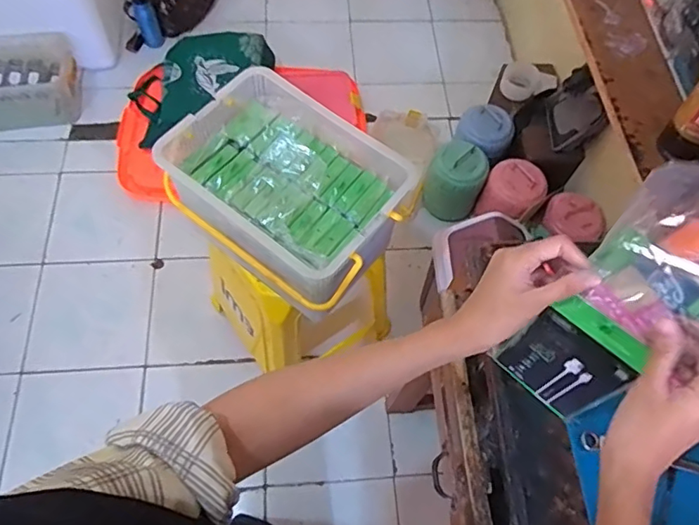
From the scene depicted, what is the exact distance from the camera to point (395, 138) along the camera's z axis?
5.022 ft

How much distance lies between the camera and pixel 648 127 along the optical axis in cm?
71.6

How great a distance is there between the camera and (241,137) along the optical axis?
88.3cm

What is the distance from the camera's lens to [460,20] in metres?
1.858

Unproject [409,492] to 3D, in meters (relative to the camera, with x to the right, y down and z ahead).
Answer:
(0.136, 0.519, 1.210)

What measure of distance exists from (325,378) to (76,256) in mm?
1188

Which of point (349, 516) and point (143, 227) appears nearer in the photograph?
point (349, 516)

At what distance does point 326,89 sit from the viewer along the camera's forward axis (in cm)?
159.6

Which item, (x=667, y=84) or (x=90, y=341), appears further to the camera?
(x=90, y=341)

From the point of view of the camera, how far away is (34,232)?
1373mm

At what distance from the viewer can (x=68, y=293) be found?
1337 millimetres

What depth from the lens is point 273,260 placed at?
2.604 feet

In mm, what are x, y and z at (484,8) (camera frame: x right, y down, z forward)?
(478, -900, 1901)

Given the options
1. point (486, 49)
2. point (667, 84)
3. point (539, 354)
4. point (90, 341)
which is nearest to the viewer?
point (539, 354)

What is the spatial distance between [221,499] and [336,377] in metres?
0.122

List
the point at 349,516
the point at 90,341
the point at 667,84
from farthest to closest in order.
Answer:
1. the point at 90,341
2. the point at 349,516
3. the point at 667,84

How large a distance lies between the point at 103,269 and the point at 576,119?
1.266m

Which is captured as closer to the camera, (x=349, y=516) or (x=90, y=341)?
(x=349, y=516)

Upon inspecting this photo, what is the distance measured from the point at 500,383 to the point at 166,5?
5.124 ft

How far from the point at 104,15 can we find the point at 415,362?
1.577 m

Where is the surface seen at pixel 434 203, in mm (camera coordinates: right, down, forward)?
(225, -158, 1423)

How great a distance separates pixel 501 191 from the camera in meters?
1.387

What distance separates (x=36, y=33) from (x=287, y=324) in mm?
1116
